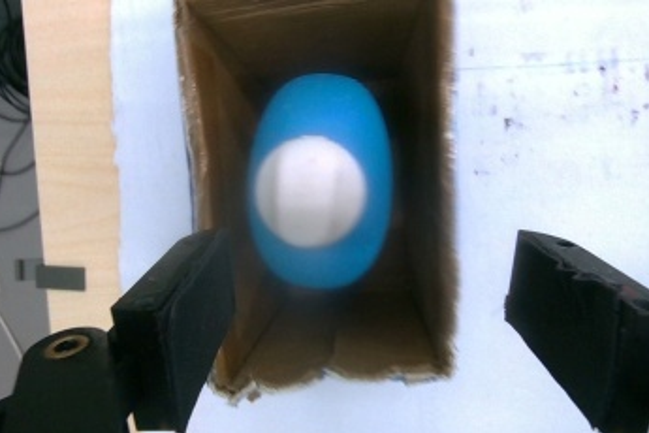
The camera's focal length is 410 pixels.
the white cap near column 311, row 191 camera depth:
11.7 centimeters
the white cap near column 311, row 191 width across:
3.2 centimeters
